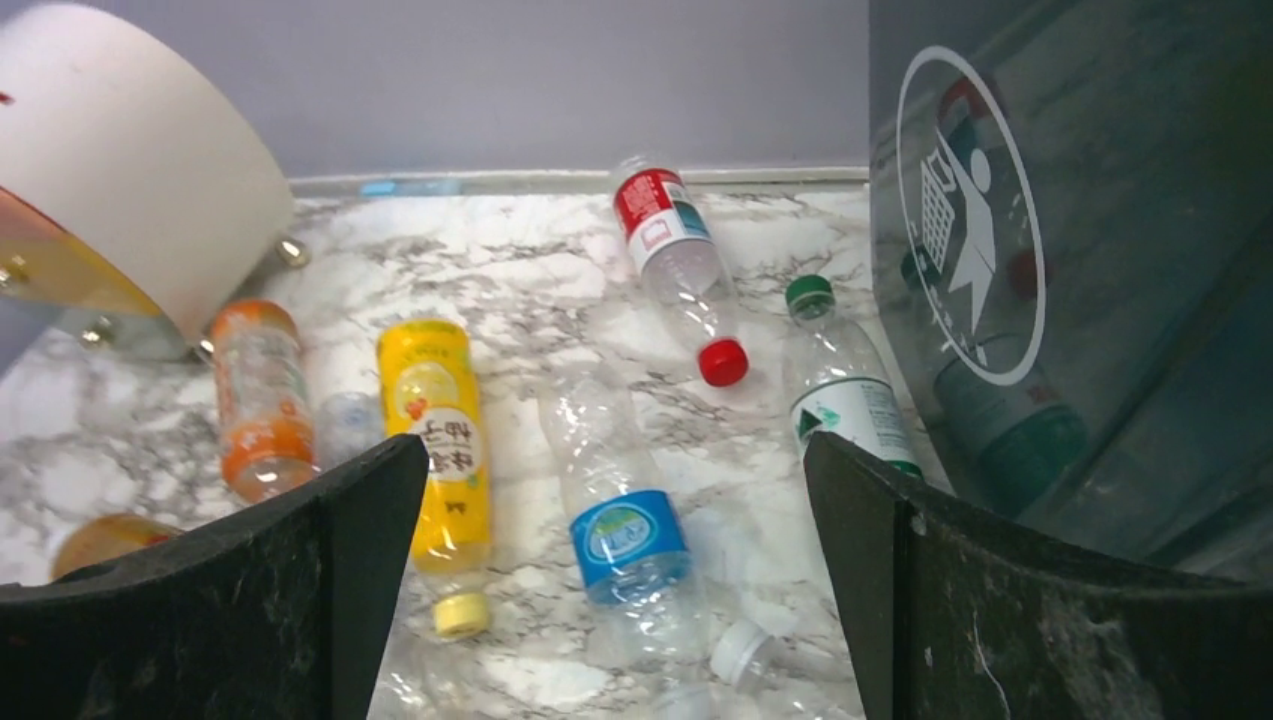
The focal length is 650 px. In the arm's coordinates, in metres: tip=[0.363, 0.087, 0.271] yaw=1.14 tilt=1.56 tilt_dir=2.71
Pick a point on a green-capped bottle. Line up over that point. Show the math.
Green-capped bottle: at (841, 383)
Where the gripper would land: (722, 681)
Offset right in the picture ≈ 0.086 m
Offset up in the picture ≈ 0.144 m
Picture right, in the arm's axes = (cos(yaw), sin(yaw)) = (cos(1.14), sin(1.14)) = (0.418, 0.909)
Picture up, in the arm's axes = (-sin(yaw), cos(yaw)) = (-0.909, 0.418)
Move = offset right × picture right + offset up × picture up = 0.086 × (0.418, 0.909) + 0.144 × (-0.909, 0.418) = (-0.095, 0.138) m
Goal = tip + move = (0.363, 0.087) + (-0.095, 0.138) = (0.268, 0.225) m
Length of the move = √((-0.095)² + 0.138²) = 0.168 m
Lined up before moving (within 0.02 m)? 0.168 ≥ 0.02, so no
